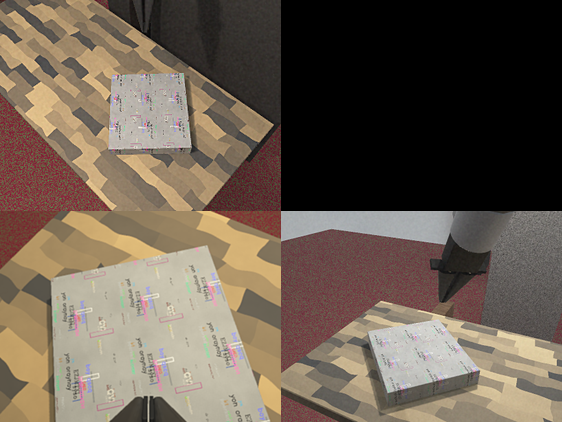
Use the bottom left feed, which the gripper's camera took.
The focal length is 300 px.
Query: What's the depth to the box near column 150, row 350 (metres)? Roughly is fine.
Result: Approx. 0.37m.
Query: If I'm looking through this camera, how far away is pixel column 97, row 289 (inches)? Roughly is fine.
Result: Approx. 17in.
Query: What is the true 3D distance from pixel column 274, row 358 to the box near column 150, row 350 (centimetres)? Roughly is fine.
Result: Approx. 16cm.
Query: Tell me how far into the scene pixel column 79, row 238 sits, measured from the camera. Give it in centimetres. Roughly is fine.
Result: Approx. 53cm.
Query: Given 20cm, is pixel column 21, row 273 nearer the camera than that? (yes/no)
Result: No.
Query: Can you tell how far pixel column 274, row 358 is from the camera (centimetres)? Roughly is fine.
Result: Approx. 39cm.
